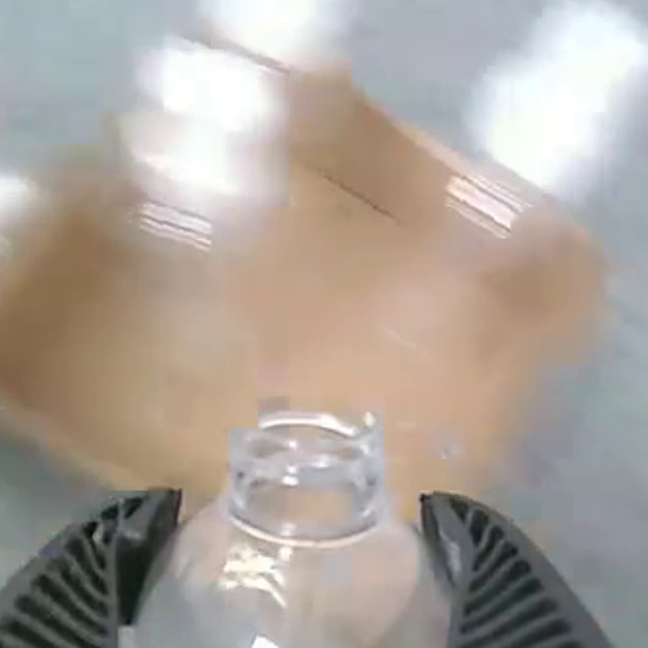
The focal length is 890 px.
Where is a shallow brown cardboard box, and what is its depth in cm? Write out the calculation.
Location: (375, 296)
Edges: (51, 176), (501, 448)
Size in the image = √((501 − 51)² + (448 − 176)²) = 526 px
Real size ≈ 20.9 cm
Distance = focal length × real size ÷ size in the image = 890 × 20.9 ÷ 526 = 35.4 cm
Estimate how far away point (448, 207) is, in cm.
35.7
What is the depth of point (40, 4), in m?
0.390
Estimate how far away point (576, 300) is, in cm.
36.3
